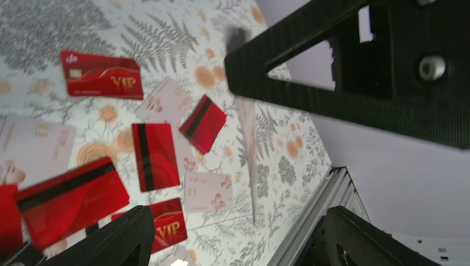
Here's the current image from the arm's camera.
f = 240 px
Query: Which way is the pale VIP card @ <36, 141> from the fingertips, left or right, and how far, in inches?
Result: Left 8 in.
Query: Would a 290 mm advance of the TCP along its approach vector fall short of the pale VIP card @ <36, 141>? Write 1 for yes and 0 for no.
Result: 0
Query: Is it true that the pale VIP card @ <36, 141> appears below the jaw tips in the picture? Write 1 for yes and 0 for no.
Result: 0.
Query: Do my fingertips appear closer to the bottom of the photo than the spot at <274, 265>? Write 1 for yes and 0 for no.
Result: 0.
